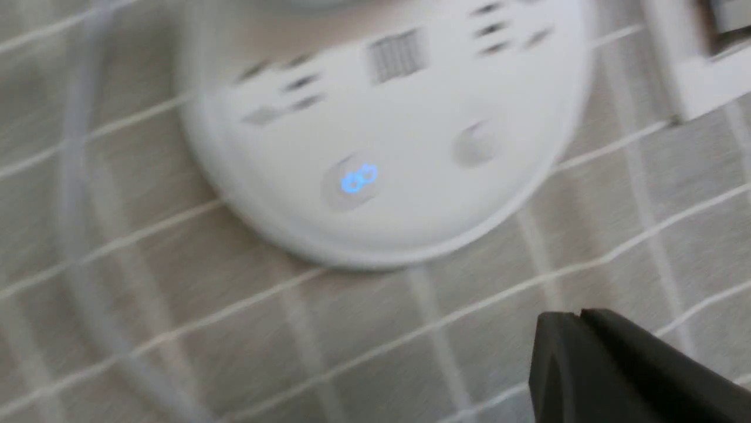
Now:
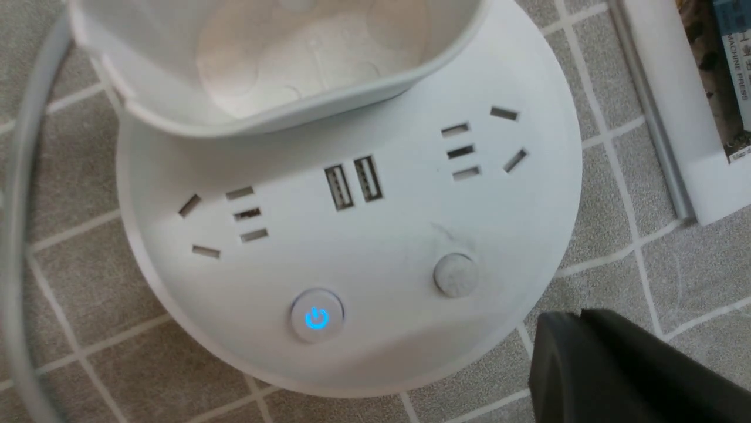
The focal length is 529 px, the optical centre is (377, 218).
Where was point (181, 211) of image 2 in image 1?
[241, 82]
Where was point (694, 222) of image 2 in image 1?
[678, 124]
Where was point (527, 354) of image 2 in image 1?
[534, 241]
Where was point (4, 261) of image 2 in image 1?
[68, 142]
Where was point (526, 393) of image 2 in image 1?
[533, 278]
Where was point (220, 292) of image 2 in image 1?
[273, 156]
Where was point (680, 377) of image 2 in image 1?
on the gripper
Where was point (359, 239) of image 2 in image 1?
[395, 112]
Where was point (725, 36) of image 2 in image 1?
out of view
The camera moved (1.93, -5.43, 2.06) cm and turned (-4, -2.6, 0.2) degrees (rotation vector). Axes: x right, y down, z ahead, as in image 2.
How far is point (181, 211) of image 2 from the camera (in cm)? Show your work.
Match in image 1: (241, 82)
Lens distortion: small
Corrected for the turn = (241, 82) rotated by (4, 2.6, -0.2) degrees = (263, 44)
Disparity in y = 44 - 211 = -167 px
Pixels from centre = 44 - 218 = -174 px
Depth = (focal length × move down - pixels from centre × move ahead) / disparity = (529 × (-5.43) - (-174) × 2.06) / (-167) = (-2872.47 - (-358.44)) / (-167) = -2514.03 / (-167) = 15.1 cm
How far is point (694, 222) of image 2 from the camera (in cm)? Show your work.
Match in image 1: (678, 124)
Lens distortion: small
Corrected for the turn = (678, 124) rotated by (4, 2.6, -0.2) degrees = (715, 81)
Disparity in y = 81 - 222 = -141 px
Pixels from centre = 81 - 218 = -137 px
Depth = (focal length × move down - pixels from centre × move ahead) / disparity = (529 × (-5.43) - (-137) × 2.06) / (-141) = (-2872.47 - (-282.22)) / (-141) = -2590.25 / (-141) = 18.4 cm
